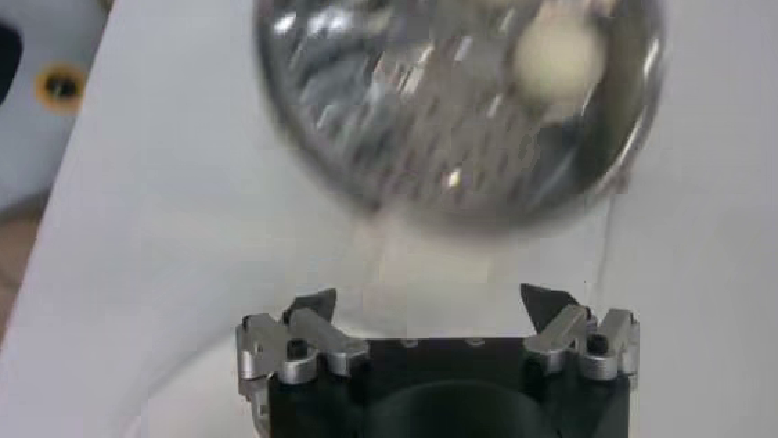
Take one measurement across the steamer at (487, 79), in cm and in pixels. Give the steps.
Real size ~ 28.9 cm
Edges: (265, 79), (661, 79)
Apparent size = 661 - 265 = 396 px
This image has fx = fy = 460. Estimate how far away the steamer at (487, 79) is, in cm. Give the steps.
Distance from the camera = focal length * real size / apparent size = 460 * 28.9 / 396 = 33.6 cm
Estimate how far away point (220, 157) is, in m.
0.439
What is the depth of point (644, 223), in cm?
56.2
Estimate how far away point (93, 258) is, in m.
0.399
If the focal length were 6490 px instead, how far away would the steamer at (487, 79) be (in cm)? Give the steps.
Distance from the camera = focal length * real size / apparent size = 6490 * 28.9 / 396 = 473.6 cm
